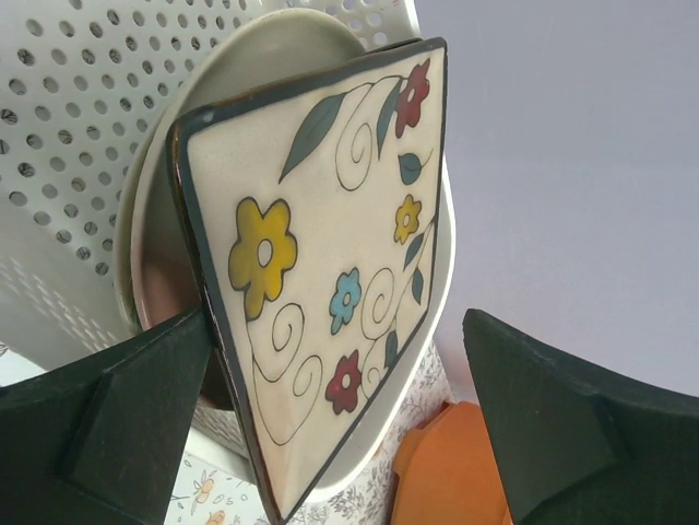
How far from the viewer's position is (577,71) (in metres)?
0.27

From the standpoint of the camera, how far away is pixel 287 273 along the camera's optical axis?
186 mm

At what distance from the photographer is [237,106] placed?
13.0 centimetres

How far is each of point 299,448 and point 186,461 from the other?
0.11 m

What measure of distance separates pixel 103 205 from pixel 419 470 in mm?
538

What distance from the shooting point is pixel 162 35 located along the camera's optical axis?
0.690ft

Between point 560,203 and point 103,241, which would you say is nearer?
point 103,241

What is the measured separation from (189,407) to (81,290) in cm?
11.1

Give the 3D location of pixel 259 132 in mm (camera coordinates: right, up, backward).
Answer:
(-27, 44, -142)

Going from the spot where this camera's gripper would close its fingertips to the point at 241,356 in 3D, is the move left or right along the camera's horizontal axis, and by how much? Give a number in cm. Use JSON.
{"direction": "left", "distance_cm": 3.6}

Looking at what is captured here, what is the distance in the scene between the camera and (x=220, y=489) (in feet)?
1.05

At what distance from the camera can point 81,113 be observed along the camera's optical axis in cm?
18.8

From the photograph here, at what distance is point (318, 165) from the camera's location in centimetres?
18.3

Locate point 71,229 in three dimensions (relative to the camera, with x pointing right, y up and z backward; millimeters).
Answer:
(-123, 17, -194)

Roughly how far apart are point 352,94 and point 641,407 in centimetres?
15.7

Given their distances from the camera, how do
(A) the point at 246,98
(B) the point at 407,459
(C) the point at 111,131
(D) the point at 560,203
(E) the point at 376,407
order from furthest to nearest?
(B) the point at 407,459 → (D) the point at 560,203 → (E) the point at 376,407 → (C) the point at 111,131 → (A) the point at 246,98

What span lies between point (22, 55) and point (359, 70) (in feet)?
0.44

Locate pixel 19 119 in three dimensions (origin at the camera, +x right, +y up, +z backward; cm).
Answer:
(-13.0, 5.9, -17.1)

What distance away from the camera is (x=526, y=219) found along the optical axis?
15.26 inches

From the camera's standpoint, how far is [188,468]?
29.0 cm

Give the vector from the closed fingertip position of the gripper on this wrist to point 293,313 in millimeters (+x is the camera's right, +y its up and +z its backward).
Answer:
(-21, -4, -49)

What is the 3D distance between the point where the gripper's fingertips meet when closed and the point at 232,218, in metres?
0.05

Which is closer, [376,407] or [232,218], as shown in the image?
[232,218]

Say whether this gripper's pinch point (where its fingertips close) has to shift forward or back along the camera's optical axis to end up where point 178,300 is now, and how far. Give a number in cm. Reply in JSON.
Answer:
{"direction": "forward", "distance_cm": 2.9}

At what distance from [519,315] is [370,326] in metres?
0.29

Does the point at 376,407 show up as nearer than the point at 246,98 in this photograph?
No

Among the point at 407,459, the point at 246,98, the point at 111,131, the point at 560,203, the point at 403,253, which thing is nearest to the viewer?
the point at 246,98
